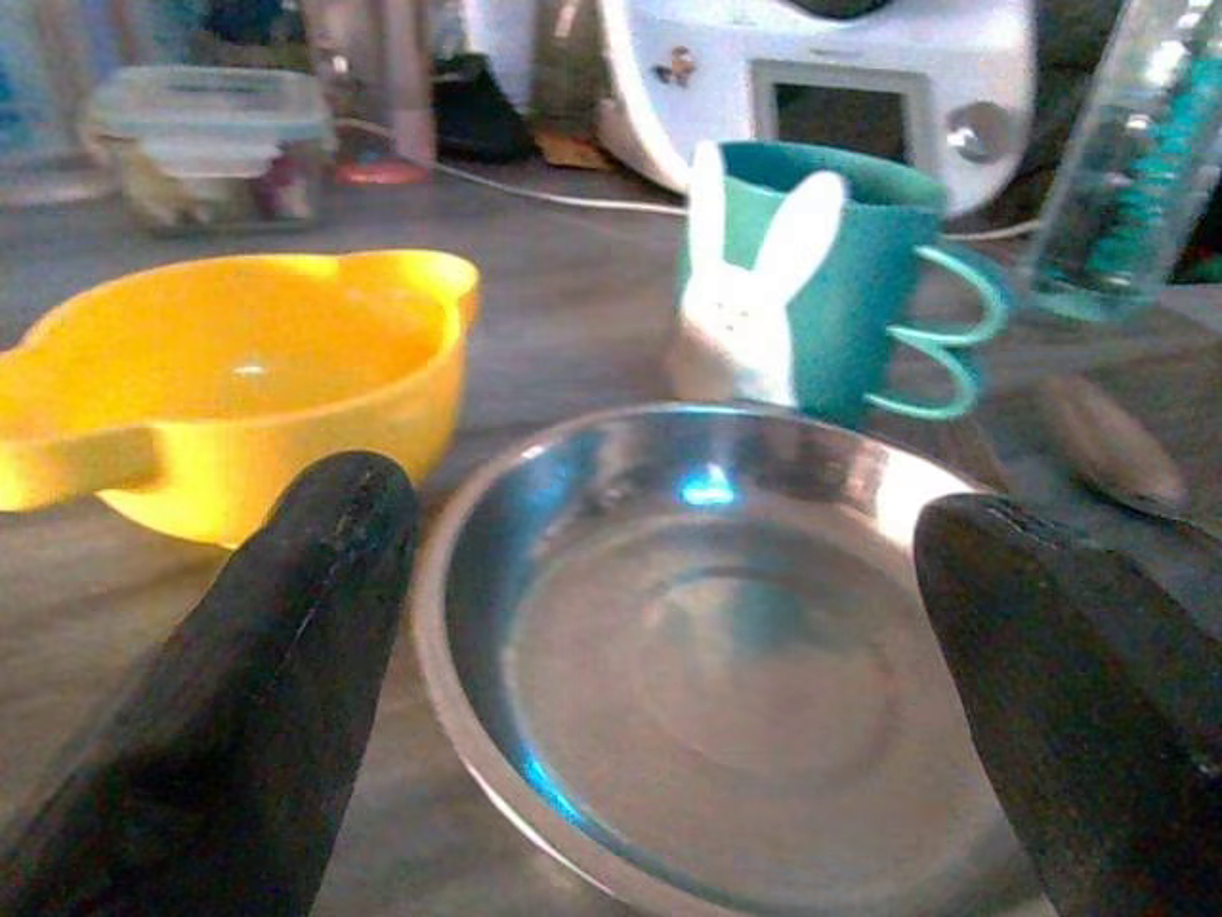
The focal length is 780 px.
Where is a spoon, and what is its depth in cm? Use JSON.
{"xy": [1114, 453], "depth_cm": 28.6}
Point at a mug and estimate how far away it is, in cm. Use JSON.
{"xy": [804, 253], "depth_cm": 22.1}
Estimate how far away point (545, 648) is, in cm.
18.4
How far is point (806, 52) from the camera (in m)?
0.48
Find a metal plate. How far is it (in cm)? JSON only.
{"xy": [684, 669], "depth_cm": 18.7}
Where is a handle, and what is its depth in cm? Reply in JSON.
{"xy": [930, 339], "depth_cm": 23.8}
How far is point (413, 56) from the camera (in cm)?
49.5
